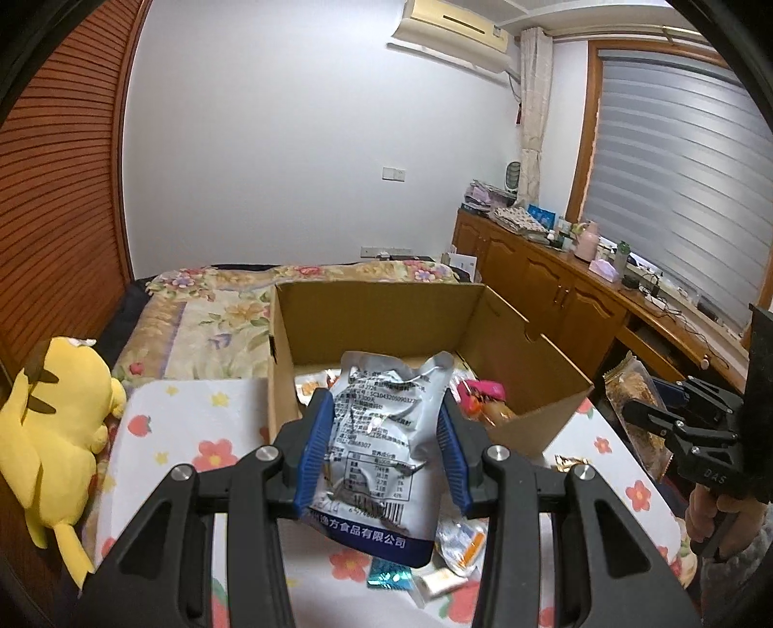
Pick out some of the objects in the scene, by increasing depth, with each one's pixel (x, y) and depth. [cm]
1. pink snack package: [465, 390], 34.7 cm
2. cardboard box: [313, 324], 37.5 cm
3. wooden cabinet: [590, 320], 121.5 cm
4. pink thermos: [588, 242], 136.6 cm
5. wooden cabinet: [543, 282], 150.6 cm
6. wooden cabinet: [500, 264], 184.0 cm
7. wooden cabinet: [471, 235], 210.7 cm

